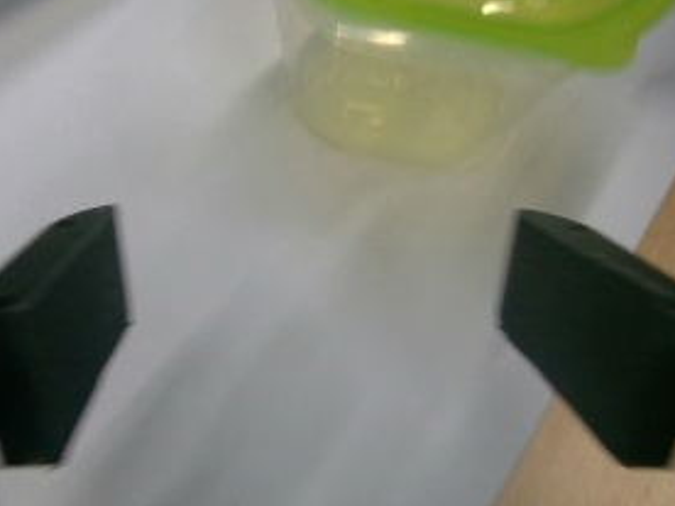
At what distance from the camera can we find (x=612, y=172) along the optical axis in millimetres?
180

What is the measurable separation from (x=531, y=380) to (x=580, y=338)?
0.06m

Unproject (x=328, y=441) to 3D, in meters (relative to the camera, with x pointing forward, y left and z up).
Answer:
(0.126, 0.002, -0.045)

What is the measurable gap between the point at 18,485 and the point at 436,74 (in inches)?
6.83

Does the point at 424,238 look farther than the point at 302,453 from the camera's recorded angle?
Yes

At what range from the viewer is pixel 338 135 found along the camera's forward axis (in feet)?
0.56

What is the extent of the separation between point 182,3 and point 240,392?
0.14 m

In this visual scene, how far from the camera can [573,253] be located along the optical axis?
0.293 ft

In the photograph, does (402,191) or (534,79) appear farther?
(534,79)

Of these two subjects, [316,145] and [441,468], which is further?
[316,145]

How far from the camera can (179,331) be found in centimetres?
13.2

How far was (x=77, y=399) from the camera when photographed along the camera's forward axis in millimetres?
76

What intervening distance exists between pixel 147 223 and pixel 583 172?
137 mm

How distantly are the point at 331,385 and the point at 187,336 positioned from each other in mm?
38

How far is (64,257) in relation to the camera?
0.248 ft

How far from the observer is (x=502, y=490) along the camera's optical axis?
0.463 feet

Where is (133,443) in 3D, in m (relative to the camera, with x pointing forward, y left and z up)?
(0.118, 0.047, -0.044)

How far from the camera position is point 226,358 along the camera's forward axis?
0.431ft

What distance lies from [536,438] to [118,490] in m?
0.11

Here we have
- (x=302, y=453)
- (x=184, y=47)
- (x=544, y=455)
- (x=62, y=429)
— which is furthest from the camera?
(x=184, y=47)

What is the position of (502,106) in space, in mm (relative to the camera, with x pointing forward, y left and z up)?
(187, -55, 50)

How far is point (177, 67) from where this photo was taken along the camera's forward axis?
0.17 meters

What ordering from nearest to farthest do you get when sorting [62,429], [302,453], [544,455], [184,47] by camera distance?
[62,429] < [302,453] < [544,455] < [184,47]
